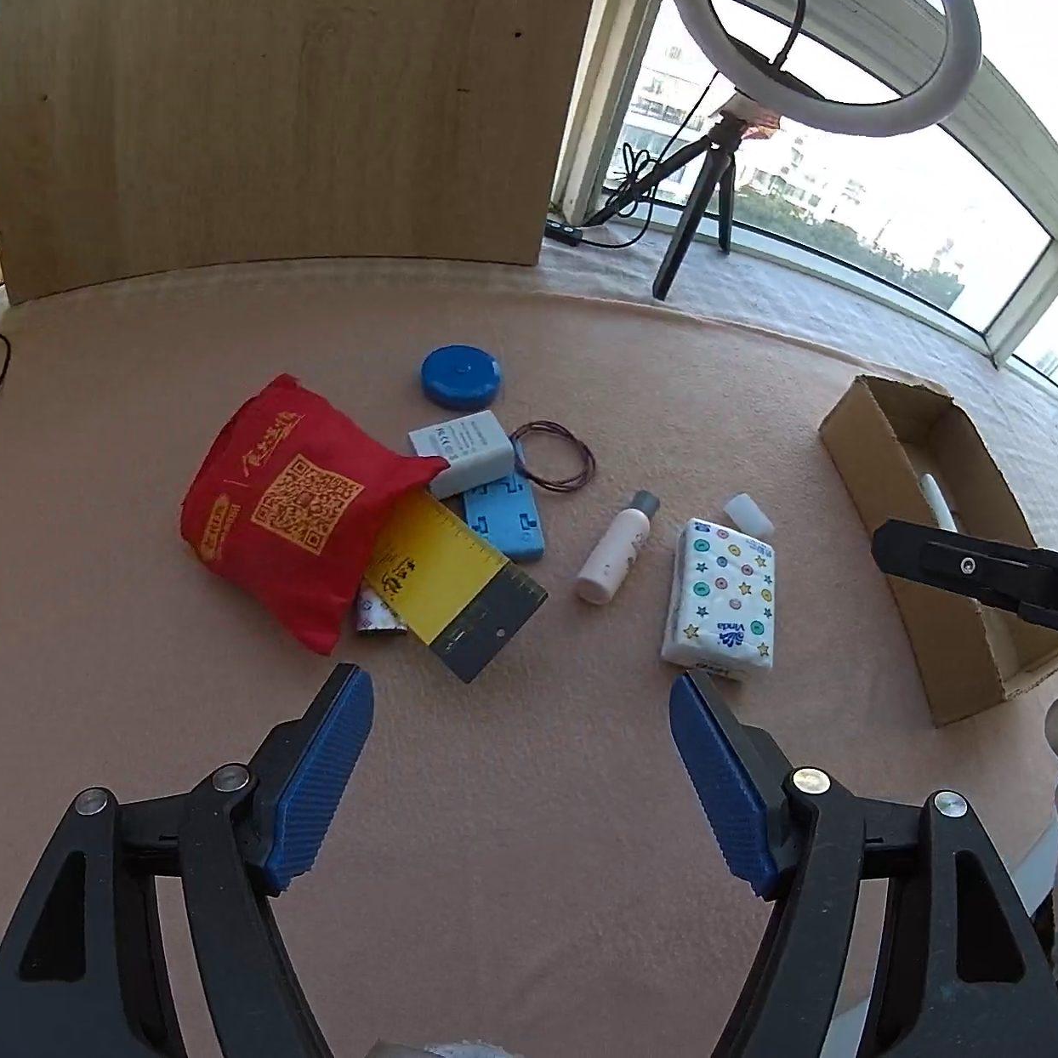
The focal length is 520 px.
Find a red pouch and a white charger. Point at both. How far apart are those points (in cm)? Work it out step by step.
Red pouch: pixel (294, 497), depth ~ 20.0 cm
White charger: pixel (460, 451), depth ~ 25.6 cm
Offset across the image ~ 6.8 cm
Depth offset = 25.6 - 20.0 = 5.6 cm
Distance = sqrt(offset across the image**2 + depth offset**2) = sqrt(6.8**2 + 5.6**2) = 8.8 cm
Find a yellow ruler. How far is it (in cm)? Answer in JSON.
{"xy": [456, 587], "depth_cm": 21.9}
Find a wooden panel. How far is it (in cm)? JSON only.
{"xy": [281, 115], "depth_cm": 27.3}
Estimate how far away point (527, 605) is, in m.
0.208
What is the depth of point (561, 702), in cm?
22.9
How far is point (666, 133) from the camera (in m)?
0.413
